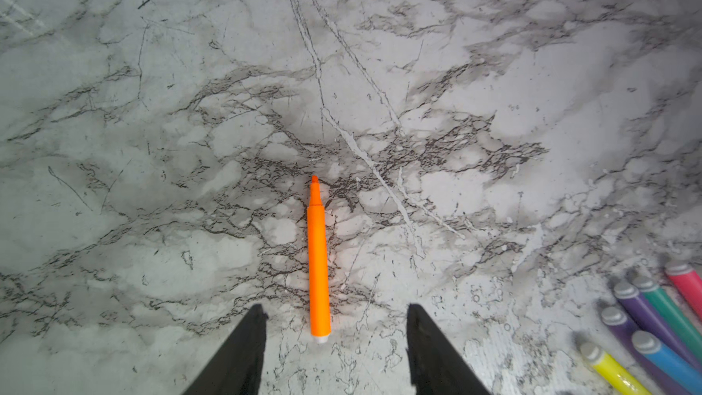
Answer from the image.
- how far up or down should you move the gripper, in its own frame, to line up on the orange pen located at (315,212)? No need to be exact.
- 4cm down.
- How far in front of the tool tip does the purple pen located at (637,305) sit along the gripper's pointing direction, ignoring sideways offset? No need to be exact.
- 8cm.
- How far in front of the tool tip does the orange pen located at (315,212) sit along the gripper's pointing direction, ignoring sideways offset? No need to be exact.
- 12cm.
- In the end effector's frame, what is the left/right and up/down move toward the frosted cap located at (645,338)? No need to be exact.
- 23cm right and 10cm down.
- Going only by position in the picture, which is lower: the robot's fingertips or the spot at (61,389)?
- The spot at (61,389).
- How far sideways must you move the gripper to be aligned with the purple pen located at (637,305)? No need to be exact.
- 24cm right.
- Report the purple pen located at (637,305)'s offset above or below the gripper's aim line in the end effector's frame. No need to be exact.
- 10cm down.
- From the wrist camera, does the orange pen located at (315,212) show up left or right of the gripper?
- Left.
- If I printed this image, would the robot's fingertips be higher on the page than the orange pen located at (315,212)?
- No.
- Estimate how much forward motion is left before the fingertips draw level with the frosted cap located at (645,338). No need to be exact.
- 6cm.
